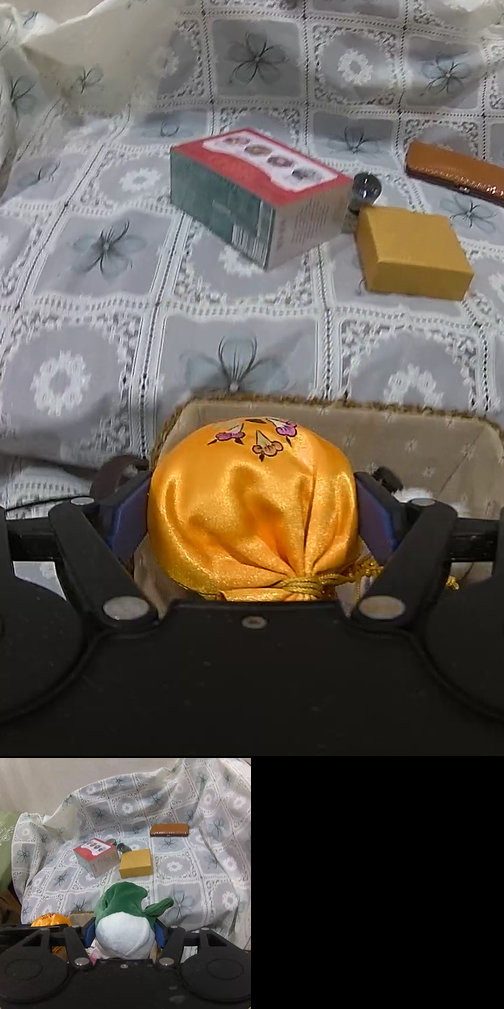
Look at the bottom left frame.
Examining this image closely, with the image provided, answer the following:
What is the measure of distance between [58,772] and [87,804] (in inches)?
9.58

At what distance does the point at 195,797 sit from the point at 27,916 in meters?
0.763

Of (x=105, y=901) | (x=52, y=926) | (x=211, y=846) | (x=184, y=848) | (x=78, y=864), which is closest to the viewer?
(x=105, y=901)

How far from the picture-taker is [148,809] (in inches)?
21.52

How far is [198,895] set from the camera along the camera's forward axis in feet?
1.001

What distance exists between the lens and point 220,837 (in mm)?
364

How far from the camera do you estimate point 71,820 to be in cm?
62.0

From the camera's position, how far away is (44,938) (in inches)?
2.83

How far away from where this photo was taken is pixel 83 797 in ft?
1.747

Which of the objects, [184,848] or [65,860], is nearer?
[184,848]

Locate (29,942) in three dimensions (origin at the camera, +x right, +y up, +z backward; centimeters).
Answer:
(-5.8, -3.5, -6.8)

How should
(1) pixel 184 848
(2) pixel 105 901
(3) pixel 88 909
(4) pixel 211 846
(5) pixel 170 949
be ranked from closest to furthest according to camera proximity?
(5) pixel 170 949 → (2) pixel 105 901 → (3) pixel 88 909 → (4) pixel 211 846 → (1) pixel 184 848

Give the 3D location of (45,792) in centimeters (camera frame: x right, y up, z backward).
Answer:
(-40.2, 46.0, -54.4)

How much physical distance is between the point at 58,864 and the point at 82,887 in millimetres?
220

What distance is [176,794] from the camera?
47.3 cm

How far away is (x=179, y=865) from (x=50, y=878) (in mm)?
443

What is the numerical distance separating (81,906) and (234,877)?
16.14 inches

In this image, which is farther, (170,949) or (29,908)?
(29,908)

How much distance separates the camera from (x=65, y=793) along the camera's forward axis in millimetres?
556

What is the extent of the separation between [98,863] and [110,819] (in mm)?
284

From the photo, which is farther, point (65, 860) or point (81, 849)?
point (65, 860)

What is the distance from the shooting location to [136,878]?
0.389 m

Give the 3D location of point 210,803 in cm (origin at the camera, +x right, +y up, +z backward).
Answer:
(30.0, 28.8, -39.6)
